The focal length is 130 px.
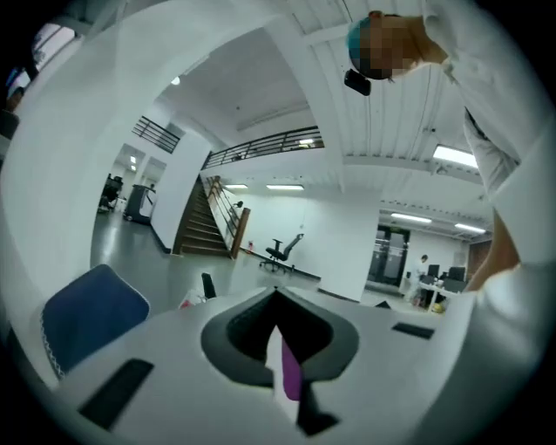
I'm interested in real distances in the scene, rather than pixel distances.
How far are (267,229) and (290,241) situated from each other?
34.11 inches

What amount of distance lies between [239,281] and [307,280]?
158.0 centimetres

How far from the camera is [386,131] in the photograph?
1.32 metres

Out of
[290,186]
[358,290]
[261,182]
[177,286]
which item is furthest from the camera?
[261,182]

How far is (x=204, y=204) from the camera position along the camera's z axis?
3.63 metres

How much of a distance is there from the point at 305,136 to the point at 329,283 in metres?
3.60

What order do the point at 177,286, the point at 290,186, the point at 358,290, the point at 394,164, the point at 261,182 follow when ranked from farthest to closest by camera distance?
the point at 261,182 → the point at 290,186 → the point at 358,290 → the point at 394,164 → the point at 177,286

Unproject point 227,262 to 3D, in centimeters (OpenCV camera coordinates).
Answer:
(-100.0, 78.0, 243.6)

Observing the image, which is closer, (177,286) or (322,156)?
(177,286)

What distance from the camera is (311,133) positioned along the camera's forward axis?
268.6 centimetres

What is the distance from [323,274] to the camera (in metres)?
2.87

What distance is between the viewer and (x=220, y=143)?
595.6 centimetres

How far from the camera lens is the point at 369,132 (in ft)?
4.82

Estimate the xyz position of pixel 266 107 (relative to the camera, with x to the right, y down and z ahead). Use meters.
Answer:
(-0.474, -4.758, 4.462)

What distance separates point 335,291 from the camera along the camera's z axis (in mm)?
2626

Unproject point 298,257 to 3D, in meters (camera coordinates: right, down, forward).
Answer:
(0.522, 0.902, 3.280)

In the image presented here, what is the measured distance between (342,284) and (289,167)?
9.437 ft

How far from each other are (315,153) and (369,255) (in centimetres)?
244.6

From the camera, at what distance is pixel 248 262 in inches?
117.96

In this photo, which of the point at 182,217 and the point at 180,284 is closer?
the point at 180,284

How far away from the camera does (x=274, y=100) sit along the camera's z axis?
406.6 centimetres

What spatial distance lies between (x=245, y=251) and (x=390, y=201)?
446.0 centimetres

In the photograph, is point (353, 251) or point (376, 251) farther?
point (376, 251)
